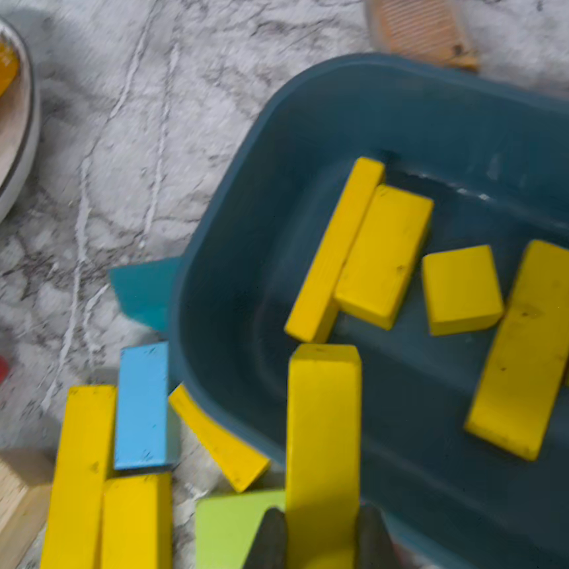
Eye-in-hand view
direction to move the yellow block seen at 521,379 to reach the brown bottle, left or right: left
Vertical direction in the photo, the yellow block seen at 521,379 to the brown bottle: up.
